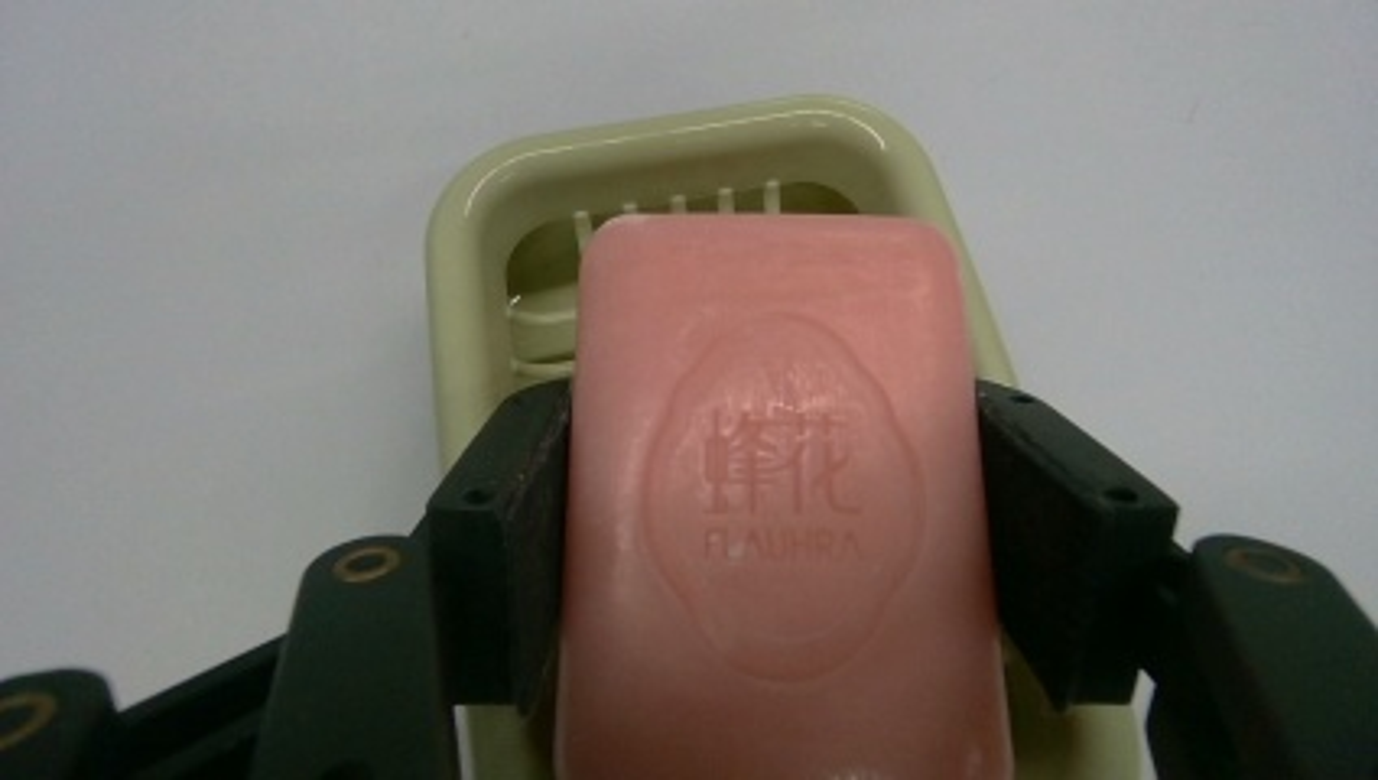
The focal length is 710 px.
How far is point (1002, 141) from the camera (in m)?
0.158
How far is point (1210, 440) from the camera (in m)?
0.136
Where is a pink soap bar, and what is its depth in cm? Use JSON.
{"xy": [781, 635], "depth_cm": 7.5}
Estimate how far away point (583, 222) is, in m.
0.126
